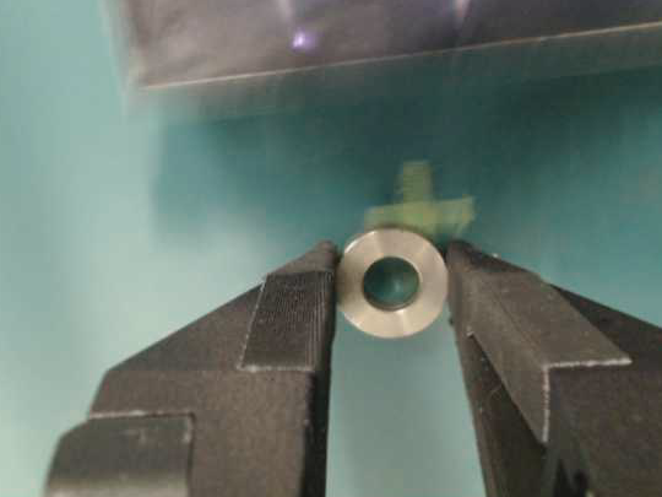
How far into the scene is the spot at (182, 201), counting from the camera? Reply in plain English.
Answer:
Close to 17.6 centimeters.
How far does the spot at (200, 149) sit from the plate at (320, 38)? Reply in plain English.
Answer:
4.5 centimeters
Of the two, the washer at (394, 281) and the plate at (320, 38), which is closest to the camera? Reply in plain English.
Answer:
I'd say the plate.
